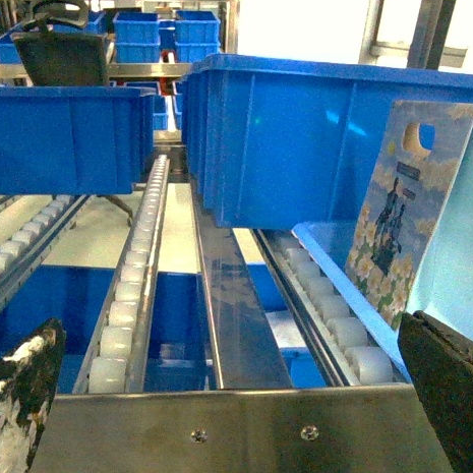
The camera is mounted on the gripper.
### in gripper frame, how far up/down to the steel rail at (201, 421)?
down: 4.1 inches

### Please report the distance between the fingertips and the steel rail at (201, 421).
4.6 inches

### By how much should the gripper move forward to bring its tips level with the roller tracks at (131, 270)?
10.1 inches

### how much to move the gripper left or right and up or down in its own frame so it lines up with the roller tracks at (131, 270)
left: 3.0 inches and down: 6.4 inches

